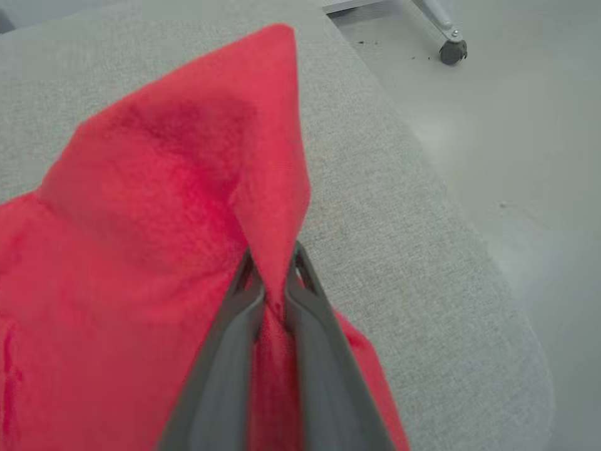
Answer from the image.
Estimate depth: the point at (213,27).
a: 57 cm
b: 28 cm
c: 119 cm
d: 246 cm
b: 28 cm

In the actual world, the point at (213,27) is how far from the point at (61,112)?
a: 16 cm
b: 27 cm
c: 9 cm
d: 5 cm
a: 16 cm

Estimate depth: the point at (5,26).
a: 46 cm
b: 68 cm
a: 46 cm

